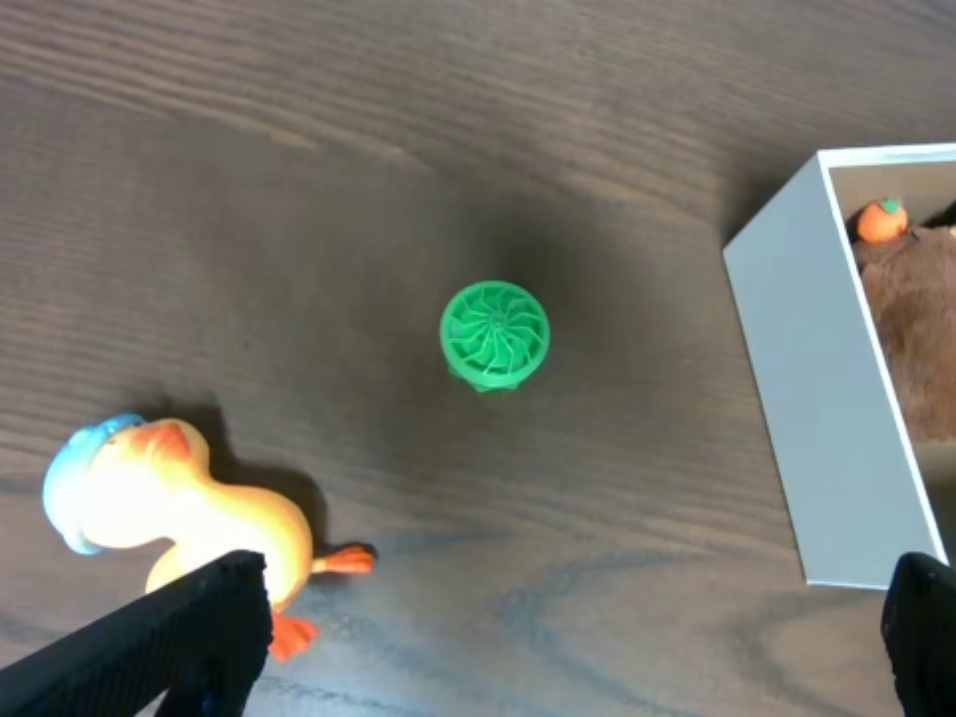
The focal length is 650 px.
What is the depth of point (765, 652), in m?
0.315
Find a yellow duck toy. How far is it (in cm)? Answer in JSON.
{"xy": [132, 490], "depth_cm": 24.1}
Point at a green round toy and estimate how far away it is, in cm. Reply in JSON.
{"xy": [494, 327], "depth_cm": 30.0}
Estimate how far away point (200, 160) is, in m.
0.328
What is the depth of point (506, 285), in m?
0.314
